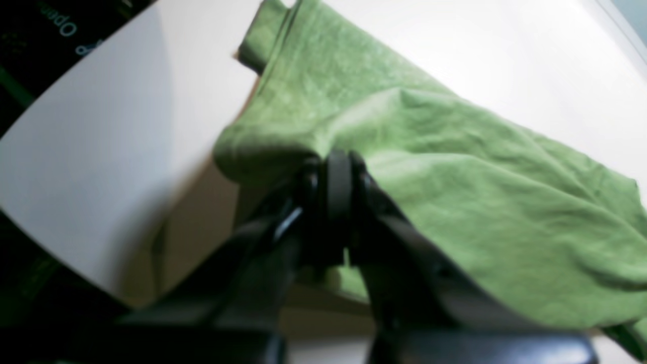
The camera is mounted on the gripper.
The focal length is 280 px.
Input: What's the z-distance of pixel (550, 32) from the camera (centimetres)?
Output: Roughly 38.3cm.
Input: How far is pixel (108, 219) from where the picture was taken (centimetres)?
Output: I'd estimate 20.0cm.
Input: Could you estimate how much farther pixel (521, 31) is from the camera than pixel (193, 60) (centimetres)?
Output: Roughly 12.0cm farther from the camera.
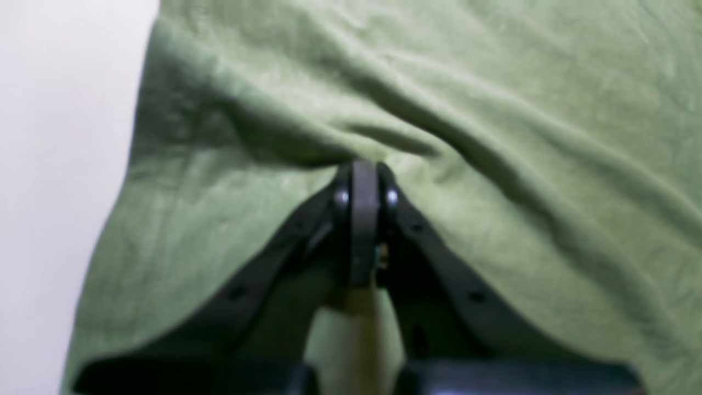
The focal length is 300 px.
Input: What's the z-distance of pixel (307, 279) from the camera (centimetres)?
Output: Roughly 8.1cm.
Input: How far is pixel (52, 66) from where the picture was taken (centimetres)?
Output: I'd estimate 9.5cm.
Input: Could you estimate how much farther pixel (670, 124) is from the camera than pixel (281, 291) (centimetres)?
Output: Roughly 9.1cm farther from the camera.
